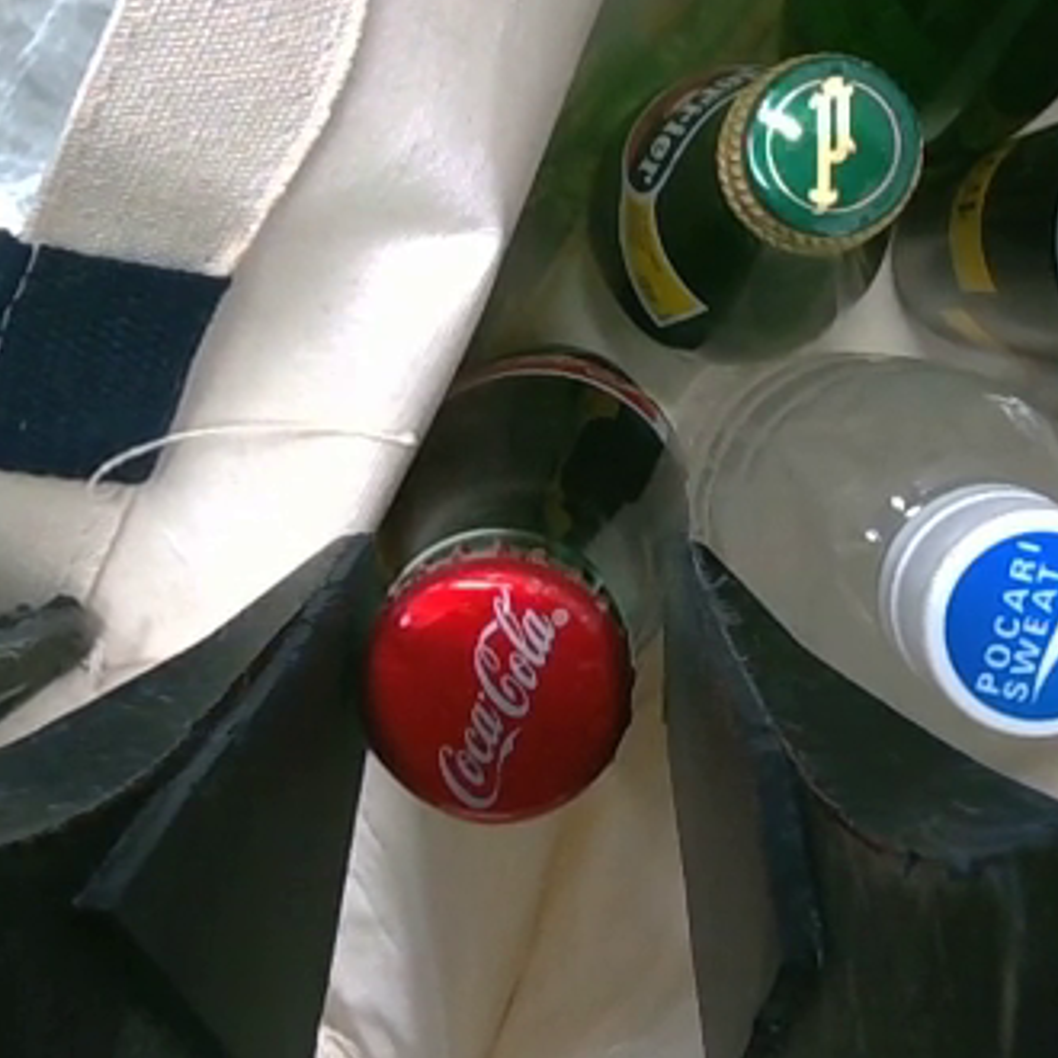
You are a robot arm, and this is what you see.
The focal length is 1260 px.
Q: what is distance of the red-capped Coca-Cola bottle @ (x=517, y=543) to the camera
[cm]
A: 13cm
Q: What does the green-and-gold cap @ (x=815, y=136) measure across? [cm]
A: 3cm
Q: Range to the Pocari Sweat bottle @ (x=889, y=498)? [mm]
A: 191mm
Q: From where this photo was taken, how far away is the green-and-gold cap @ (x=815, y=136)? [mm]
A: 176mm
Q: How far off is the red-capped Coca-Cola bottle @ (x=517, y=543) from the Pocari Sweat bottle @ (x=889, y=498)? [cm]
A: 8cm
